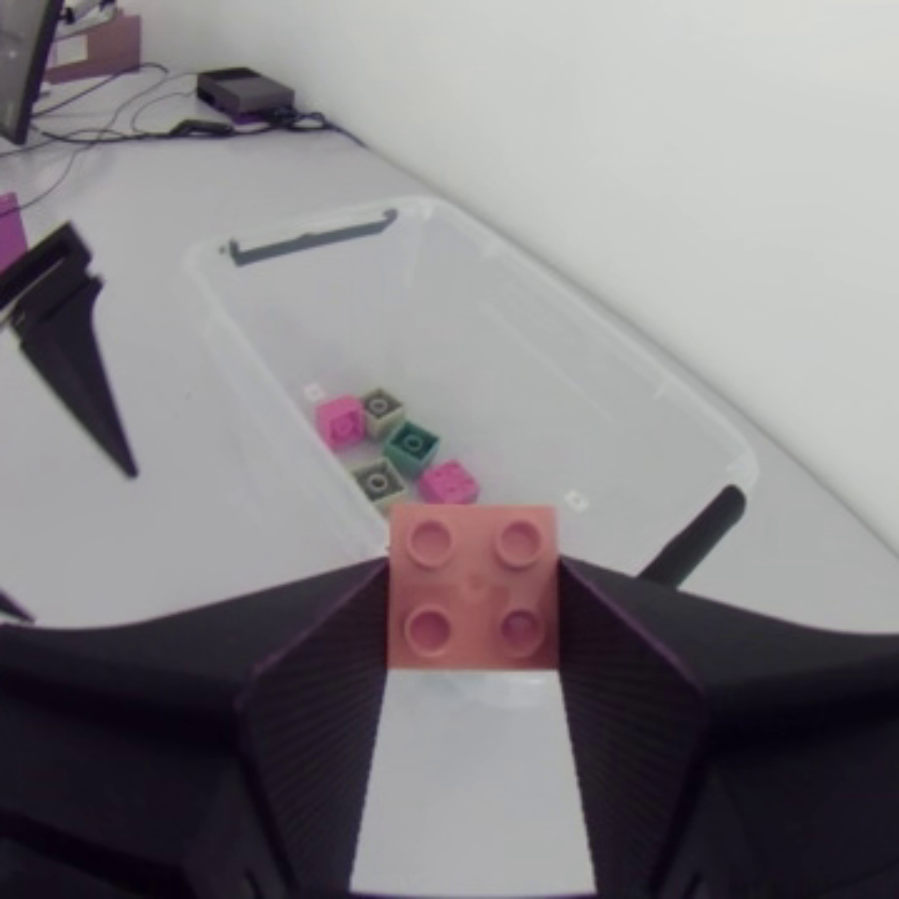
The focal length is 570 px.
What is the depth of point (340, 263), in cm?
35.5
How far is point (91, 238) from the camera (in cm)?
53.9
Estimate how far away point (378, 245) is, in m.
0.365
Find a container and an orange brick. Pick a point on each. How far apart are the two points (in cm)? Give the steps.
Container: pixel (530, 325), depth ≈ 34.2 cm
Orange brick: pixel (473, 563), depth ≈ 10.0 cm
Gap across the image ≈ 8.9 cm
Depth gap = 34.2 − 10.0 = 24.2 cm
Total distance = √(gap across the image² + depth gap²) = √(8.9² + 24.2²) = 25.8 cm
